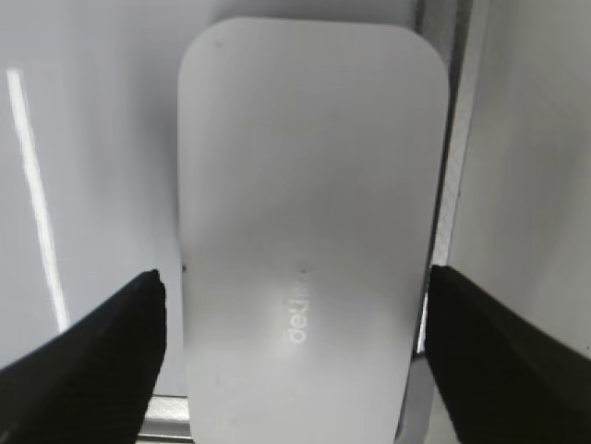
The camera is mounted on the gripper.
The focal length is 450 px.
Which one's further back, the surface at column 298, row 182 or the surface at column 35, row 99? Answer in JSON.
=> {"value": "surface at column 35, row 99"}
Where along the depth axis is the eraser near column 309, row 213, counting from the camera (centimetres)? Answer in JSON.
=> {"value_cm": 11.2}
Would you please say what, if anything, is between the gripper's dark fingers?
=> A smooth, grey-white block with rounded corners is between the dark fingers.
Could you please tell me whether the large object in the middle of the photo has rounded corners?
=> Yes, its visible corners are rounded.
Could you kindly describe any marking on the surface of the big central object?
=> It has the word "deli" in pale lettering, running sideways up its surface.
